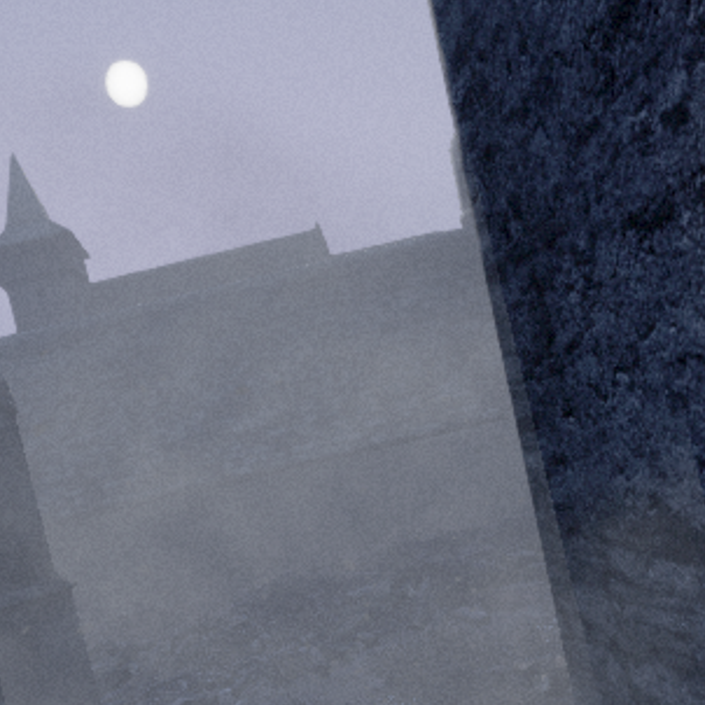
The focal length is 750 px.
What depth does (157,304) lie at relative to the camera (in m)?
25.9

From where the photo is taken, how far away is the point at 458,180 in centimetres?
2847

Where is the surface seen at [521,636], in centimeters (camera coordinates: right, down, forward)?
(231, 392, 996)

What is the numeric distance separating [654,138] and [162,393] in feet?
69.6

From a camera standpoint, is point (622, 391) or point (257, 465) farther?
point (257, 465)

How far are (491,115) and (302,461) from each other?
673 inches

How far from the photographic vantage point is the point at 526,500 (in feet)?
66.7

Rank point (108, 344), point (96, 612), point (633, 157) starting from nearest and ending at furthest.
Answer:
point (633, 157) → point (96, 612) → point (108, 344)

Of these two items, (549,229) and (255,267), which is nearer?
(549,229)

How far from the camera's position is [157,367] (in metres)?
23.2

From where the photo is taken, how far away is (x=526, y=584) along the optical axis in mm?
12847

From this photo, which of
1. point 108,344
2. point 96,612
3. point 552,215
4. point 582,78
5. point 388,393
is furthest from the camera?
point 108,344

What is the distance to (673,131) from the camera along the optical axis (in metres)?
1.88

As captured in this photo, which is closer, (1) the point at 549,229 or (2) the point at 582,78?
(2) the point at 582,78

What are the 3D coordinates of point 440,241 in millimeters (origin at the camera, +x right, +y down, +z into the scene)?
(2834, -3471, 27275)

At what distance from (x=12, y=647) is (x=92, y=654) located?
14.2 feet

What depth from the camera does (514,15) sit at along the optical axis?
2568mm

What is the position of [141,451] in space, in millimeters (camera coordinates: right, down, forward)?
(-5920, 2826, 20180)

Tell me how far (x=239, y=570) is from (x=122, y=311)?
1096 centimetres

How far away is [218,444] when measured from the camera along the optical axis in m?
20.2

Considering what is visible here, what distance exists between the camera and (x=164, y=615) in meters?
15.3

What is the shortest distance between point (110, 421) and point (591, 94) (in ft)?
68.1

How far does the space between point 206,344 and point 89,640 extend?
11598mm
